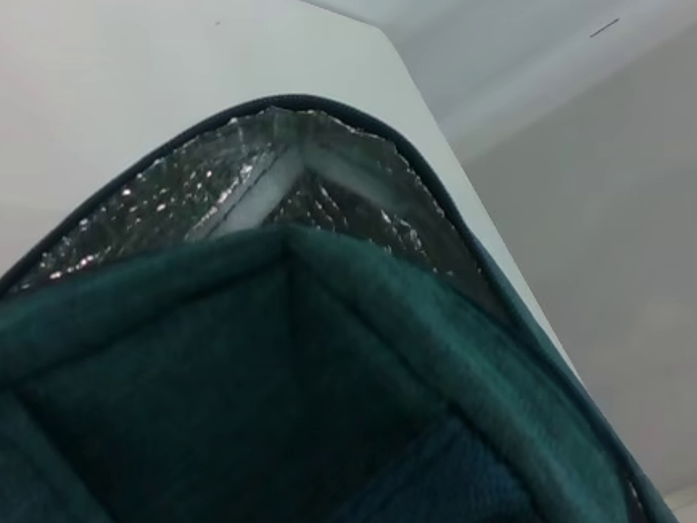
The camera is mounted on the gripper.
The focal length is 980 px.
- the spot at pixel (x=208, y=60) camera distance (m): 0.584
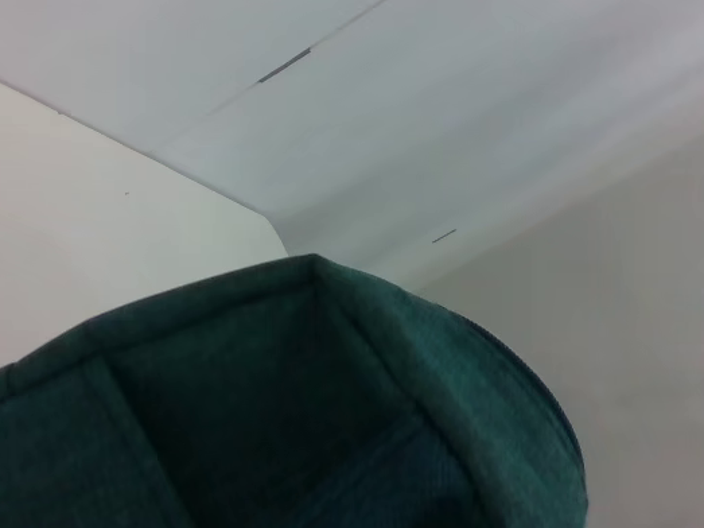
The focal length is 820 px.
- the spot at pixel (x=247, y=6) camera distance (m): 0.496
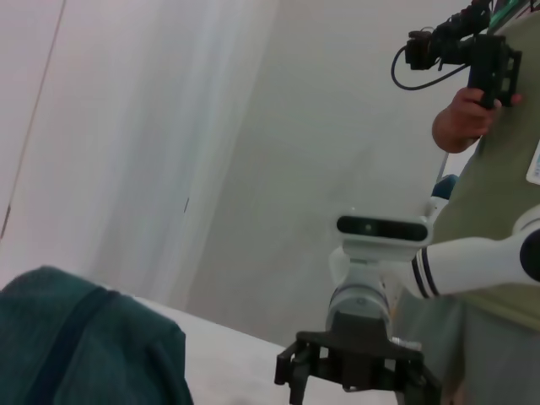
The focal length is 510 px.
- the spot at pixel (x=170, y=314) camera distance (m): 0.870
